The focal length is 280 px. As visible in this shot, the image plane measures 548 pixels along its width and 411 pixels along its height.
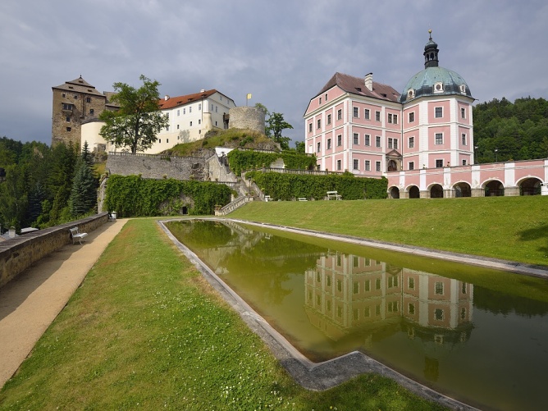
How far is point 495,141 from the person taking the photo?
7521 cm

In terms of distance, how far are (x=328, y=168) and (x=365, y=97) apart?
36.6ft

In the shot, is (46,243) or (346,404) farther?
(46,243)

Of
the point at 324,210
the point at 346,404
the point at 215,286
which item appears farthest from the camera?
the point at 324,210

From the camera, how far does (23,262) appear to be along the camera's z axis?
331 inches

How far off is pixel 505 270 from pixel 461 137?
3656cm

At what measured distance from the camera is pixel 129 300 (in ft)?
19.5

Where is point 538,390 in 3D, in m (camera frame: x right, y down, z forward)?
(3.04, 2.13, 3.26)

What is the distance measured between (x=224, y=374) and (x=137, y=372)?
42.9 inches

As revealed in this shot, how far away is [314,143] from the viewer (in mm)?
46625

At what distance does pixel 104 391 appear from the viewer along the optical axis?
10.5 ft

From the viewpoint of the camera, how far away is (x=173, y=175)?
46149mm

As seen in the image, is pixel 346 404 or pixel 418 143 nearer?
pixel 346 404

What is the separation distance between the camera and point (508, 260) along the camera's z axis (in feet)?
29.5

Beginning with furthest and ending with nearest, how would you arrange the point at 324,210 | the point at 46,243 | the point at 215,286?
the point at 324,210 > the point at 46,243 > the point at 215,286

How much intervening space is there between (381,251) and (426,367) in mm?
8212

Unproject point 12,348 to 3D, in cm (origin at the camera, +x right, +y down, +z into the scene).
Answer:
(-395, 215, 428)

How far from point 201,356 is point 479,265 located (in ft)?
29.7

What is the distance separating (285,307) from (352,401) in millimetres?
3276

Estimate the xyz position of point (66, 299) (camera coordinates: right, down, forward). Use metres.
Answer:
(-4.64, 2.08, 6.33)

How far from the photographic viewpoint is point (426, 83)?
132 feet

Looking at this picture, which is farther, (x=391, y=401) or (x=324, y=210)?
(x=324, y=210)

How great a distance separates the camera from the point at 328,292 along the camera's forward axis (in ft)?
23.0
